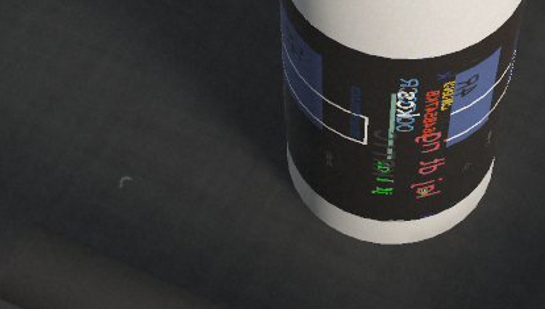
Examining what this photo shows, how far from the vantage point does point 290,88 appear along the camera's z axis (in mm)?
421

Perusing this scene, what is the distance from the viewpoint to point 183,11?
504mm

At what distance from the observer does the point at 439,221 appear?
0.452 meters

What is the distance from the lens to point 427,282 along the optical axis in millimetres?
452

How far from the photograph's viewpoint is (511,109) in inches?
18.95

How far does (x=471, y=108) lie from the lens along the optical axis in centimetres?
40.1

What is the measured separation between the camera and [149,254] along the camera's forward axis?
0.460 meters

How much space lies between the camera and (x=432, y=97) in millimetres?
387

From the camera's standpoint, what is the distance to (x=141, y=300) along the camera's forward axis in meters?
0.376
